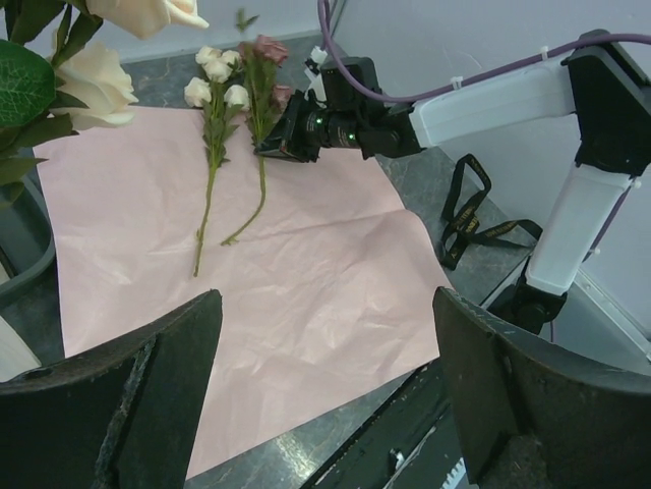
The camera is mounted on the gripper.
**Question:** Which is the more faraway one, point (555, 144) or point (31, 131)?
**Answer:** Point (555, 144).

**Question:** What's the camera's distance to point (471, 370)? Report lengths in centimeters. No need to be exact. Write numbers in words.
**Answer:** Eleven centimetres.

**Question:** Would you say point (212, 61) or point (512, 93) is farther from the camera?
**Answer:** Point (212, 61).

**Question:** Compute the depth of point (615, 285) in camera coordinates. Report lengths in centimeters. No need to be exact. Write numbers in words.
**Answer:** Eighty centimetres.

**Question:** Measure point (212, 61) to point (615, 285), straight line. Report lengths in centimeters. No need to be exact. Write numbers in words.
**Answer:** Eighty-nine centimetres.

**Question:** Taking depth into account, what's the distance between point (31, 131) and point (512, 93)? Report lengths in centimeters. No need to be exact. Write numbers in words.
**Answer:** Forty-two centimetres.

